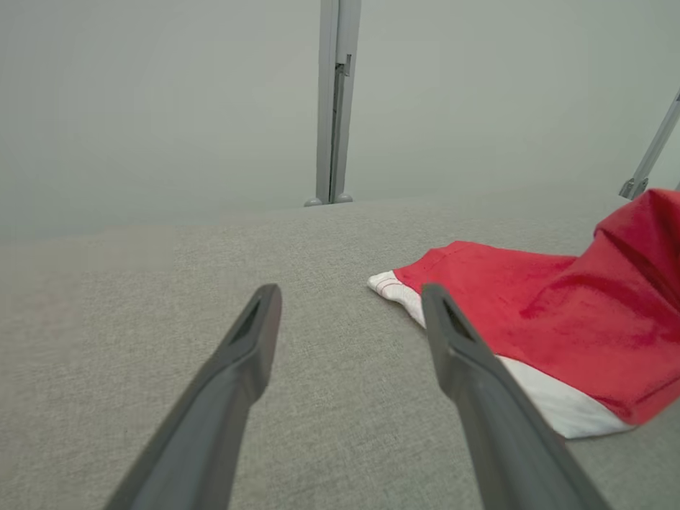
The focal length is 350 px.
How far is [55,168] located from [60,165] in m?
0.01

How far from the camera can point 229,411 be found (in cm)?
7.0

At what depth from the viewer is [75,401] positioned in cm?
19.4

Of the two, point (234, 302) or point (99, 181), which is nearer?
point (234, 302)

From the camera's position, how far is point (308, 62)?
61.5 centimetres

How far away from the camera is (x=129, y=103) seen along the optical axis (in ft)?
1.83

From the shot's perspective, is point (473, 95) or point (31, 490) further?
point (473, 95)

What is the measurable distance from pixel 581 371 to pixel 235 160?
2.026ft

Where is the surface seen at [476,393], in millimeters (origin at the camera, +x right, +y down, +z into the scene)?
(27, 28, 68)

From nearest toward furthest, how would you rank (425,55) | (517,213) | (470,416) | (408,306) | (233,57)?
(470,416) → (408,306) → (517,213) → (233,57) → (425,55)

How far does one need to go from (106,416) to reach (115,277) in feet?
0.45

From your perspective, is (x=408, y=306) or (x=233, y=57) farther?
(x=233, y=57)

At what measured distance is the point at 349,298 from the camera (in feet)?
0.91

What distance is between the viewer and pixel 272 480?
16.5cm

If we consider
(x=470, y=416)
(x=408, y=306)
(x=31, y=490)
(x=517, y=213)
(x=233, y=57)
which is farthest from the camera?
(x=233, y=57)

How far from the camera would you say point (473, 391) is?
2.70 inches

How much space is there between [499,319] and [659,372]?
0.324 feet

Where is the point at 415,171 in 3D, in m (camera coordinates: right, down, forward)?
(0.176, -0.193, 0.814)

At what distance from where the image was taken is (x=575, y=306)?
0.764 feet

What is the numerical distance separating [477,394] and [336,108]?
0.69 m

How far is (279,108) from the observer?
0.64 metres

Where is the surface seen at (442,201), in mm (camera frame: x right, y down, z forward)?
(141, -72, 476)

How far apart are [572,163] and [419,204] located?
780 mm
